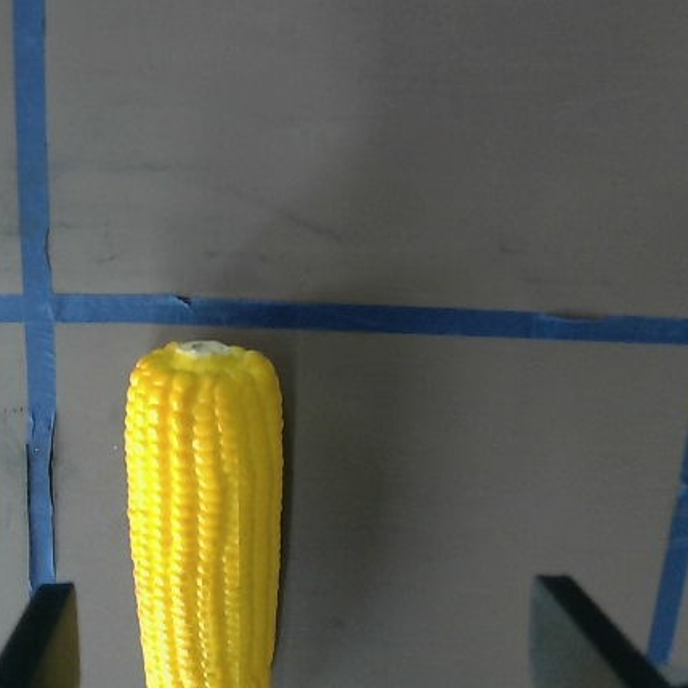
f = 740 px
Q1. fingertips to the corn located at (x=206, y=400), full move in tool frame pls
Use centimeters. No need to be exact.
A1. That's 2 cm left, 3 cm up and 7 cm forward.

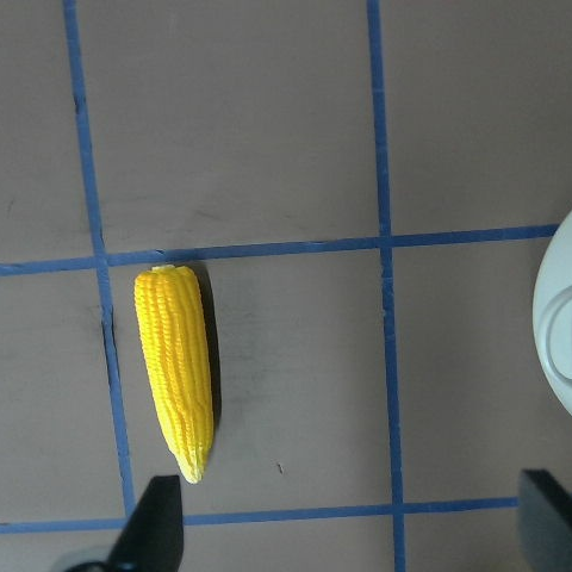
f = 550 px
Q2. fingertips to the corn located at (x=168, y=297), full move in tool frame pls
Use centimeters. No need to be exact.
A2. That's 12 cm left, 2 cm up and 27 cm forward.

